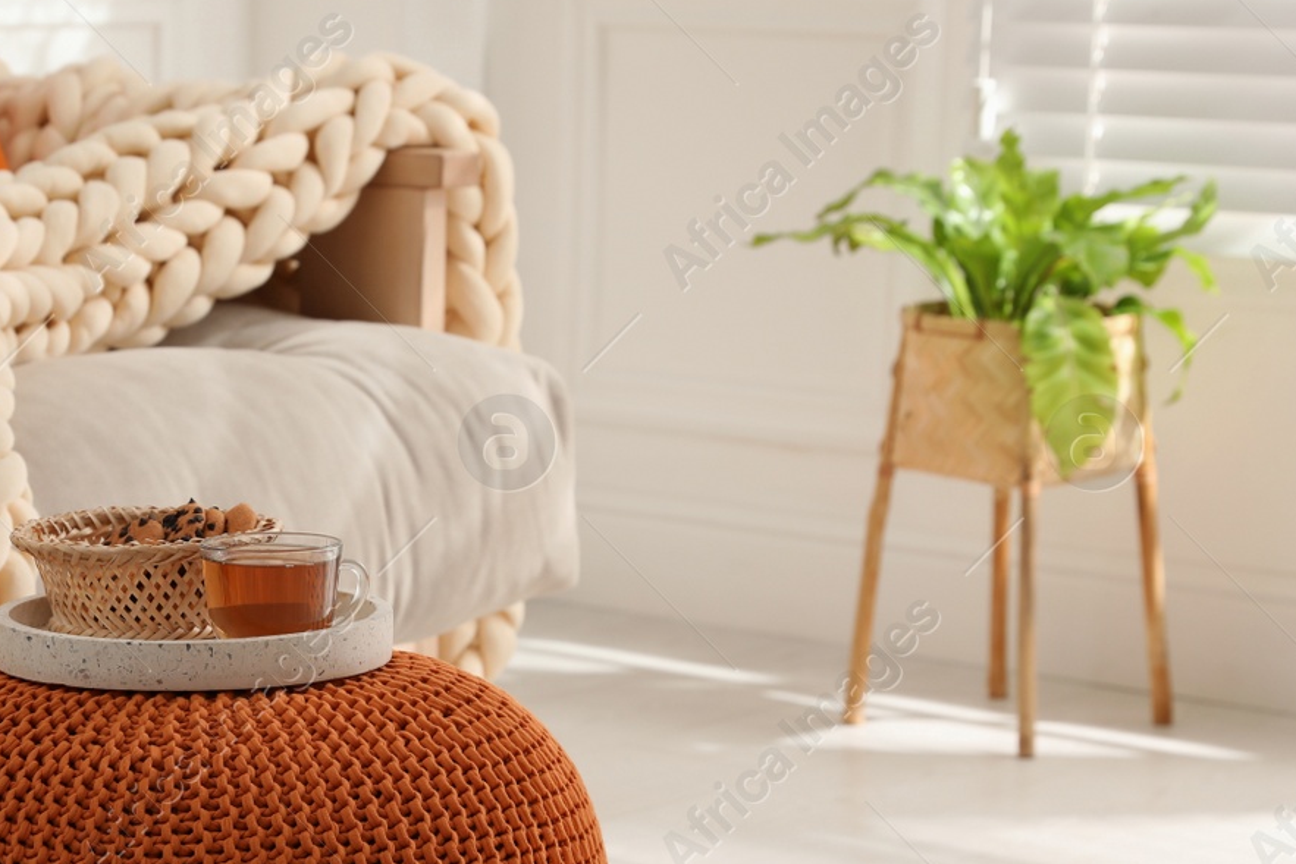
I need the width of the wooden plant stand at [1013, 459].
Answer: 0.32 m.
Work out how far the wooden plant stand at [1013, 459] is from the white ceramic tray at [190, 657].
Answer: 1.74 m.
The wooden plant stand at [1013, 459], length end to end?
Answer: 0.49 m.
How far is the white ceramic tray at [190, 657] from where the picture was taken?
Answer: 2.51 m.
